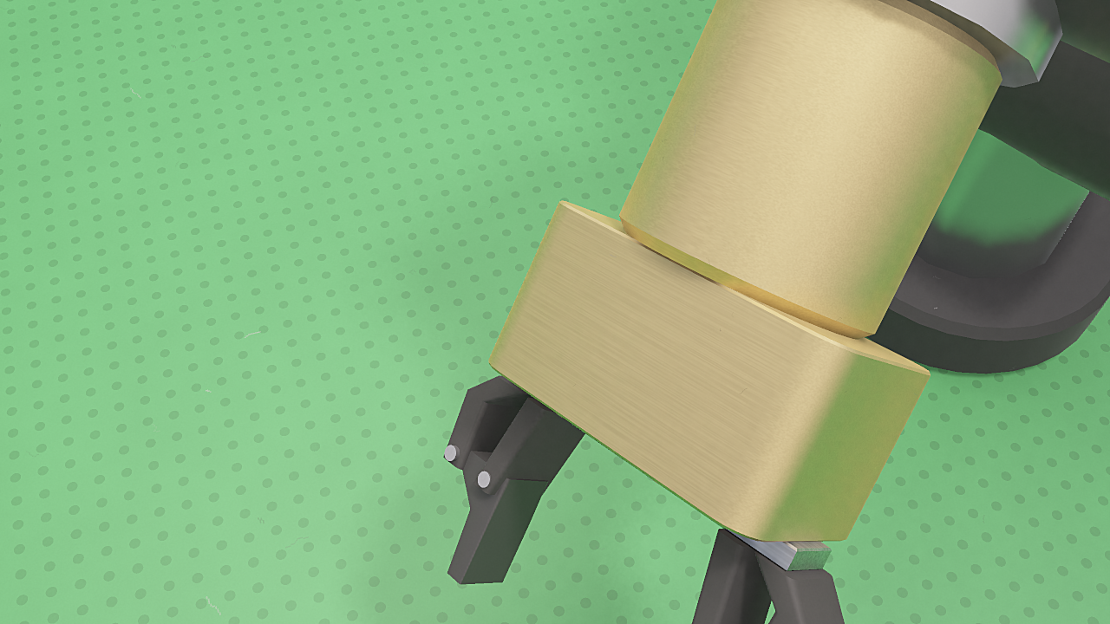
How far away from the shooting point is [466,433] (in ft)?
1.059

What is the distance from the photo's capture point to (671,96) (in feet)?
2.026

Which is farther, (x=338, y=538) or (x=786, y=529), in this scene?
(x=338, y=538)

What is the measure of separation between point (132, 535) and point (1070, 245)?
1.406ft

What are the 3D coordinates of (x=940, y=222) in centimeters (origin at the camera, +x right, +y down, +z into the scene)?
(16.6, -3.9, 49.1)

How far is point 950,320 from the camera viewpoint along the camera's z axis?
494mm

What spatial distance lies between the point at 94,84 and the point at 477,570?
0.420 meters

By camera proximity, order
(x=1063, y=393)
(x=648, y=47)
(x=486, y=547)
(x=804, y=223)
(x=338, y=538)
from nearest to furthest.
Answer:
(x=804, y=223), (x=486, y=547), (x=338, y=538), (x=1063, y=393), (x=648, y=47)

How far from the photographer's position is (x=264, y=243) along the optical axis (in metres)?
0.556

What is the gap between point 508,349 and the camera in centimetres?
29.4

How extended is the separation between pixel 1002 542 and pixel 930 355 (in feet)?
0.285

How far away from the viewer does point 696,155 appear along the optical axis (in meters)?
0.260

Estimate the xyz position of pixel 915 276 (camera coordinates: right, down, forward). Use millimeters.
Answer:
(160, -16, 507)

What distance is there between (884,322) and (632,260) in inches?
10.64

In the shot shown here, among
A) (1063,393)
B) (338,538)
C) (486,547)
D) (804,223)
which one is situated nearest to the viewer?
(804,223)

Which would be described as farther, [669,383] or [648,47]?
[648,47]

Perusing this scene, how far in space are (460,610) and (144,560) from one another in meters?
0.131

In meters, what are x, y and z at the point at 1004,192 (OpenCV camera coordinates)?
(0.182, -0.048, 0.462)

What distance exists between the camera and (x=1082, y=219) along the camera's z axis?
52.7 centimetres

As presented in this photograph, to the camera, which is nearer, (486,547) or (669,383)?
(669,383)

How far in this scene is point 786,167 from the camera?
250 millimetres

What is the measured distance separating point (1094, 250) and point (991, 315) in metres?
0.066

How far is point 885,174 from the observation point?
251mm
